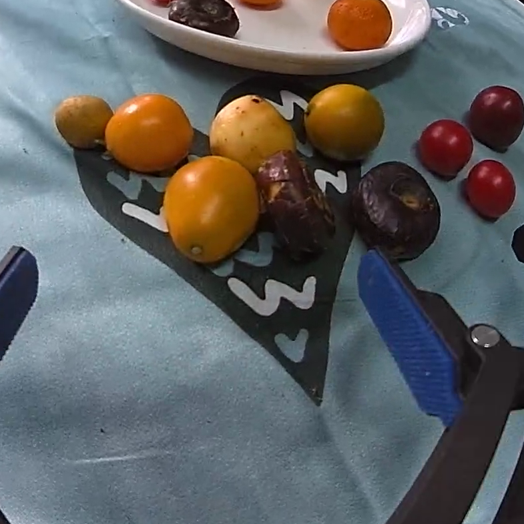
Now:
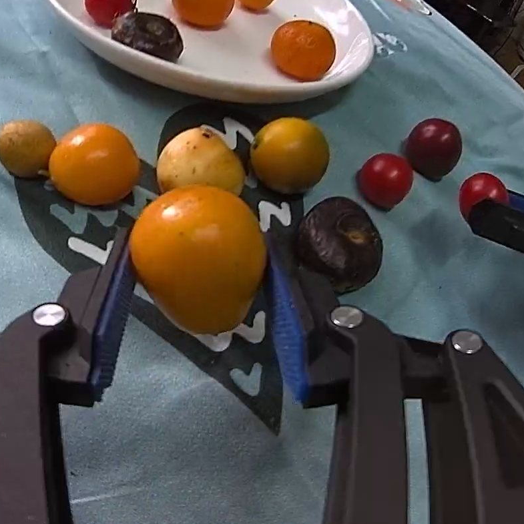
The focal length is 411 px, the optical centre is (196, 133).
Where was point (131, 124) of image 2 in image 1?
[187, 97]
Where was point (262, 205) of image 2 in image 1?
[317, 173]
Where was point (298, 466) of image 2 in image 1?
[337, 442]
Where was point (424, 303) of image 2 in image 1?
[485, 275]
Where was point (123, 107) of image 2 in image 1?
[181, 83]
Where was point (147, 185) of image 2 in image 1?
[200, 153]
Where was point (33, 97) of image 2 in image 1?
[94, 78]
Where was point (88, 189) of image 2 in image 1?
[142, 156]
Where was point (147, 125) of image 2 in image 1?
[204, 98]
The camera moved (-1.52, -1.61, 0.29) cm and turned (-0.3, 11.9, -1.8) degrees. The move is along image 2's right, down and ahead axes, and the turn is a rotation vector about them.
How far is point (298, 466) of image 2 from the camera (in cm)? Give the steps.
In image 1: (337, 442)
Lens distortion: too large to triangulate
Depth by eye: about 11.2 cm
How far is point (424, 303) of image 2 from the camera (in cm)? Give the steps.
In image 1: (485, 275)
Lens distortion: too large to triangulate
Depth by eye: about 17.4 cm
